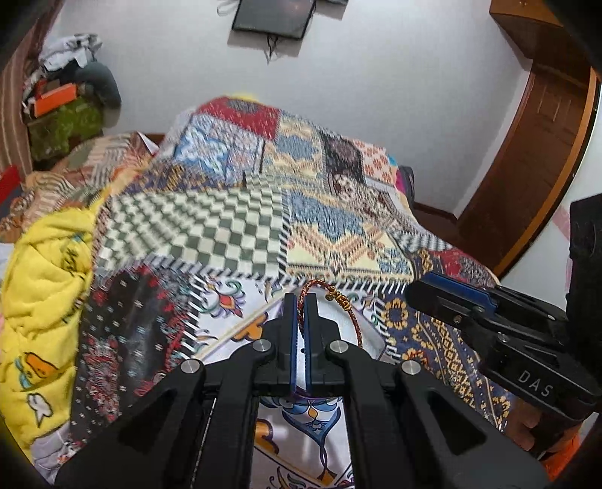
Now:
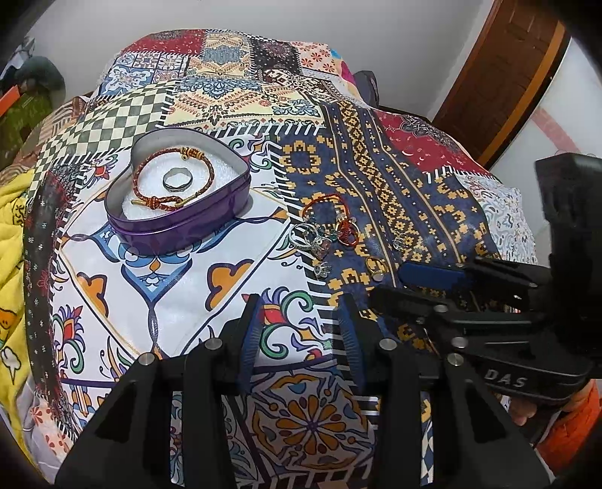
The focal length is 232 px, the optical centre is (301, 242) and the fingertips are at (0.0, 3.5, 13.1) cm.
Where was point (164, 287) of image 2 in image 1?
[326, 430]
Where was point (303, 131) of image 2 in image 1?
[400, 290]
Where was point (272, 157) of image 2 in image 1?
[377, 312]
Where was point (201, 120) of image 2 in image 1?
[324, 267]
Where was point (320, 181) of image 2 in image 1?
[409, 336]
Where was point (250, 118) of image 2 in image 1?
[364, 274]
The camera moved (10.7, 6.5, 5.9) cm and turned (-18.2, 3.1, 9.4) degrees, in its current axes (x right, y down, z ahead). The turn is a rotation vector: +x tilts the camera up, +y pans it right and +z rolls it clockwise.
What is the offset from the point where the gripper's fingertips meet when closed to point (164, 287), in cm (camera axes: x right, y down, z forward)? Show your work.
In image 1: (326, 430)
Lens distortion: too large to triangulate
Depth ≈ 11.2 cm
Right of the camera ≈ -7.7 cm
Down from the camera ≈ 2.6 cm
Offset = (right, down, depth) − fingertips = (-7.7, 2.6, 11.2) − (0.0, 3.5, 13.1) = (-7.7, -0.9, -1.9) cm
Between the fingers? no
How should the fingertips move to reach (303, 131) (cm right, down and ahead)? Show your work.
In image 1: (400, 290)
Lens distortion: too large to triangulate
Depth ≈ 21.4 cm
Right of the camera ≈ 0.2 cm
Down from the camera ≈ -11.2 cm
Offset = (right, down, depth) − fingertips = (0.2, -11.2, 21.4) − (0.0, 3.5, 13.1) = (0.2, -14.7, 8.3) cm
Between the fingers? no
